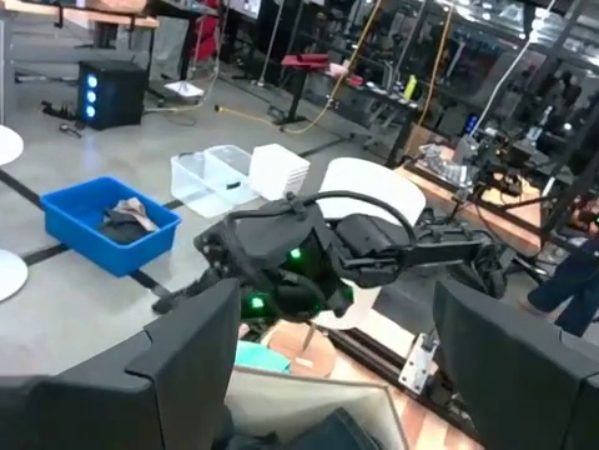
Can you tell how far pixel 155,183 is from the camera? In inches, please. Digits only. 107.4
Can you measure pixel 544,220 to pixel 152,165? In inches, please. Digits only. 99.1
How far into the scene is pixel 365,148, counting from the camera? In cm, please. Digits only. 457.6
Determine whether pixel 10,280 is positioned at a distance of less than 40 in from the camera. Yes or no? No
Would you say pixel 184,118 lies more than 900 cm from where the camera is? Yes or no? No
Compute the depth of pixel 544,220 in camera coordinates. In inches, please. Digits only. 83.4
